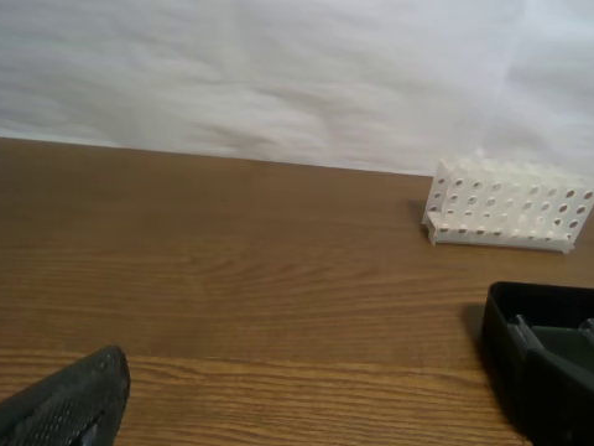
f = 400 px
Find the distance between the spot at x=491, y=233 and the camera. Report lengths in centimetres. 46.2 centimetres
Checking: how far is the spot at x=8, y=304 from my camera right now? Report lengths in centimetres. 33.8 centimetres
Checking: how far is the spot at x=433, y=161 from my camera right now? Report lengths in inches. 24.5 inches
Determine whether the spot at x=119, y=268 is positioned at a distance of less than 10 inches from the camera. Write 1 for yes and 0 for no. 0
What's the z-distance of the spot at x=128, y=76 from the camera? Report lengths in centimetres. 57.4 centimetres
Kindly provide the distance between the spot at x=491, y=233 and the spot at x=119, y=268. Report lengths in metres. 0.407 metres
